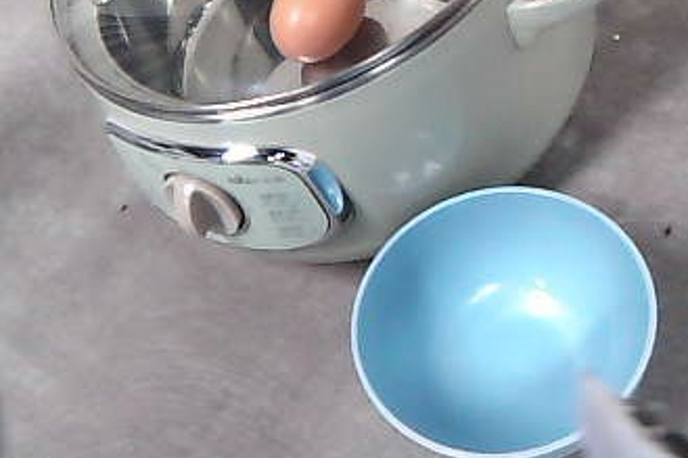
Q: TCP to the egg at [320, 9], side/vertical/depth components in cm?
A: Right by 1 cm, up by 1 cm, forward by 35 cm.
